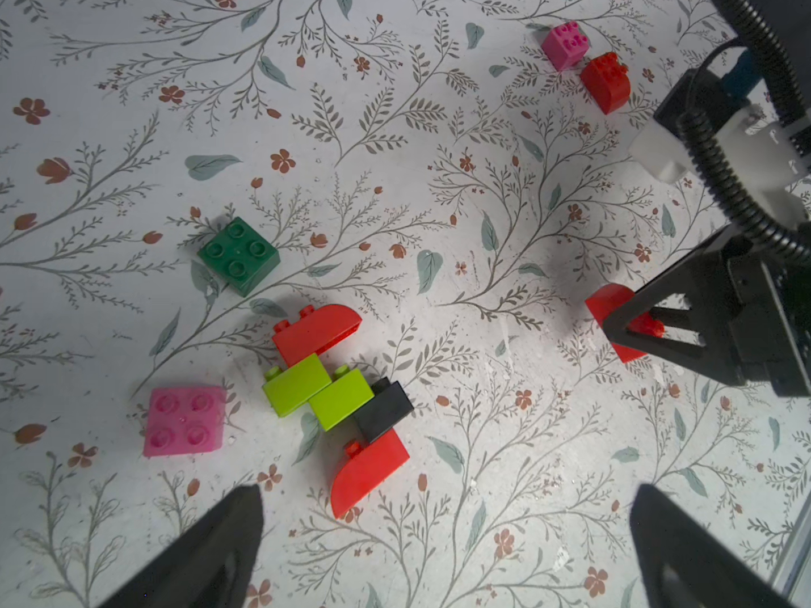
- the dark green brick at (240, 256) measured width (inches): 1.4
- viewer distance to the pink lego brick at (187, 409) (inches): 7.9
- measured distance the pink lego brick at (187, 409) to the dark green brick at (240, 256) (inches): 3.3
- the dark green brick at (240, 256) distance to camera (inches): 8.9
